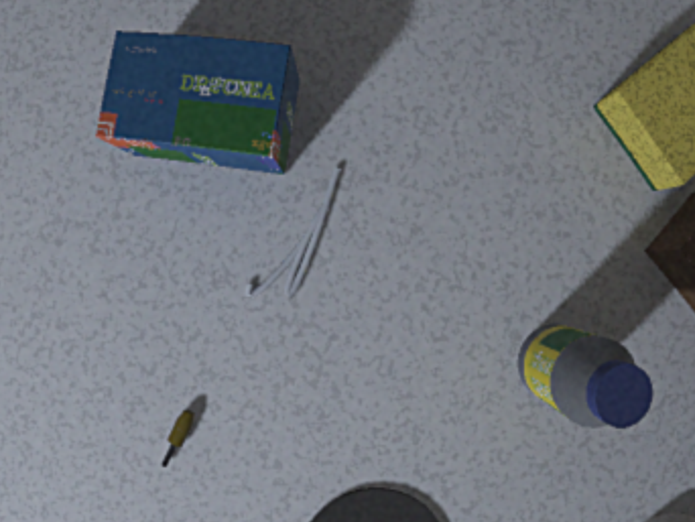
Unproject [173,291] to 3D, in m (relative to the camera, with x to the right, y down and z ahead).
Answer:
(-0.106, 0.018, 0.387)

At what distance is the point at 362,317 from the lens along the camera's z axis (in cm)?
38.7

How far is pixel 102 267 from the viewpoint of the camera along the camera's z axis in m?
0.386

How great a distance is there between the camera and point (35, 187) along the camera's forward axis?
1.268ft

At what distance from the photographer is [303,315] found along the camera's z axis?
38.7cm

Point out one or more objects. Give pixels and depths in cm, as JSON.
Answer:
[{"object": "plug", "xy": [179, 433], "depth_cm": 37.5}, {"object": "bottle", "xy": [584, 376], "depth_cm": 29.5}, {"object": "box", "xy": [200, 100], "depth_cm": 32.0}, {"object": "sponge", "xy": [685, 102], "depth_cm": 35.1}]

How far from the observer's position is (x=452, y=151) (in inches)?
15.28

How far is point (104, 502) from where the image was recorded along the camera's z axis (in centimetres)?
38.5

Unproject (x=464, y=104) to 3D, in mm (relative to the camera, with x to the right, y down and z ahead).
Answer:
(72, -96, 388)

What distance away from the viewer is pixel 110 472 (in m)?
0.386

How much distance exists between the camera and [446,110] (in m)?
0.388
